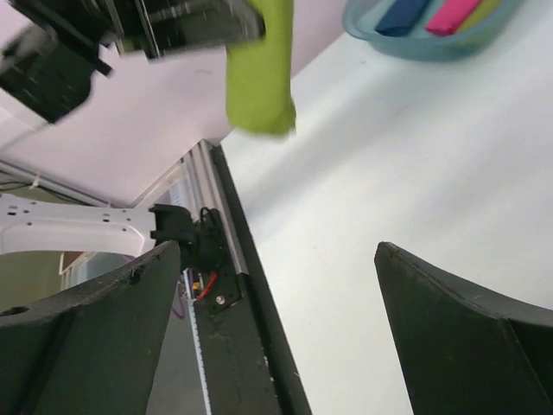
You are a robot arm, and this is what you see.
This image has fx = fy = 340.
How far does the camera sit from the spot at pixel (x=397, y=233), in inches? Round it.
17 in
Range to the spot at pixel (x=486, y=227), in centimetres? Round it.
39 cm
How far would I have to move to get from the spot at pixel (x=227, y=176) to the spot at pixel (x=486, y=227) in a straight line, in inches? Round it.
19 in
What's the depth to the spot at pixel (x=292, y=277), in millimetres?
514 mm
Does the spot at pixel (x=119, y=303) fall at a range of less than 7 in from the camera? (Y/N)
Y
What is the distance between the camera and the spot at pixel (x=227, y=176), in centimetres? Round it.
71 cm
